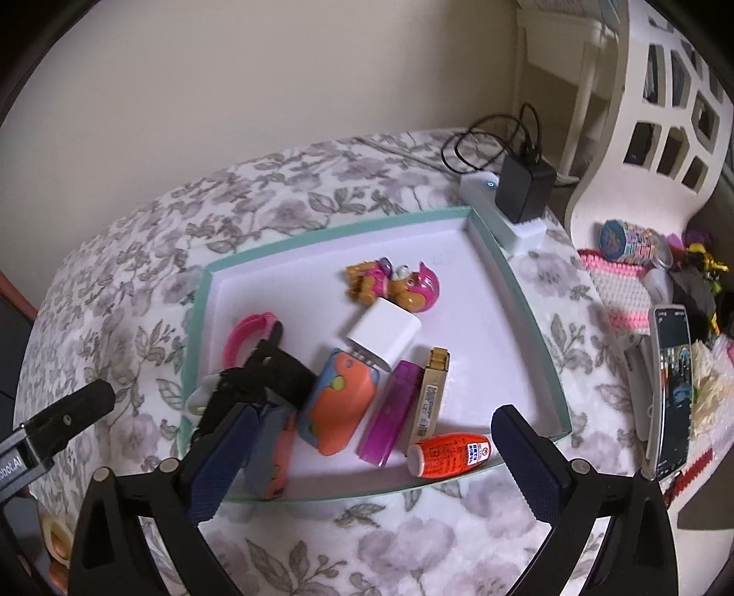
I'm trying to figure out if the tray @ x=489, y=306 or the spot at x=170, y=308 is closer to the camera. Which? the tray @ x=489, y=306
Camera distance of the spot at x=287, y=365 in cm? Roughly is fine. roughly 17 cm
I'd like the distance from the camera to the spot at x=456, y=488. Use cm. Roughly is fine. roughly 17 cm
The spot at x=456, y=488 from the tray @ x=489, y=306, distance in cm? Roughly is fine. roughly 16 cm
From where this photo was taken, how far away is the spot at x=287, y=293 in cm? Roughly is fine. roughly 27 cm
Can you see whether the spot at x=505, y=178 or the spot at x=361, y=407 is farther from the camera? the spot at x=505, y=178
